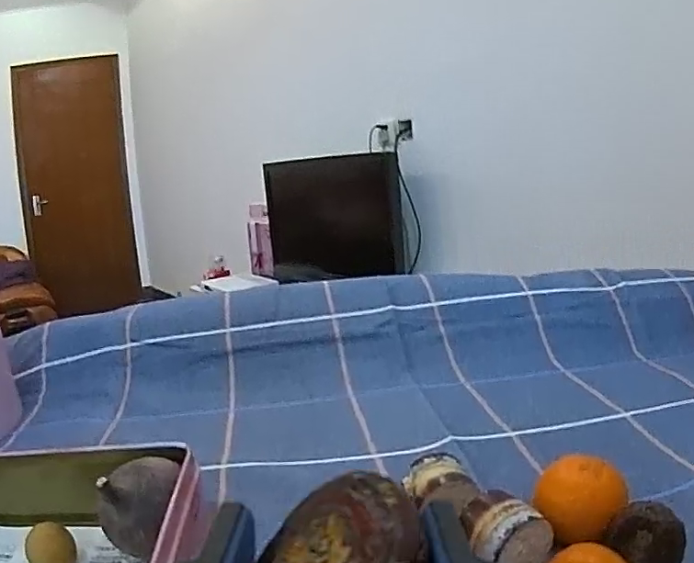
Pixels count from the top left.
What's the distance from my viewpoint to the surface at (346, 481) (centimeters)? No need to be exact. 11 cm
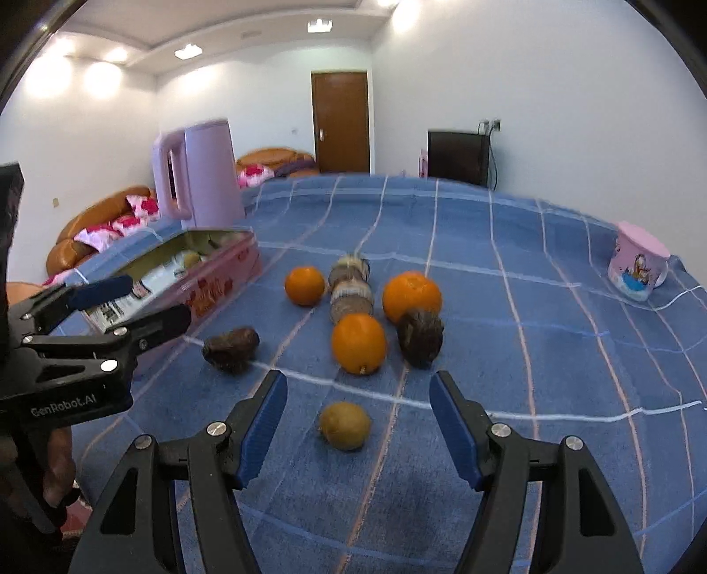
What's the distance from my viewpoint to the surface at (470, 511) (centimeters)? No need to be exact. 9 cm
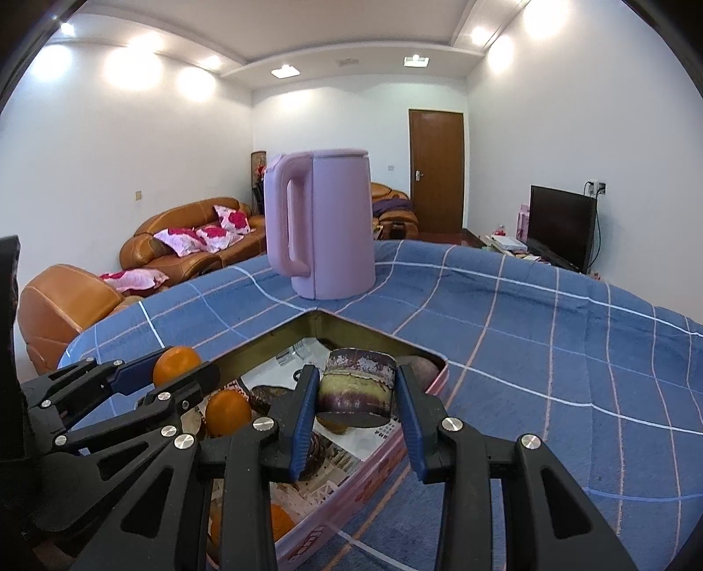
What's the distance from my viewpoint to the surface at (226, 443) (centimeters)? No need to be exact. 7 cm
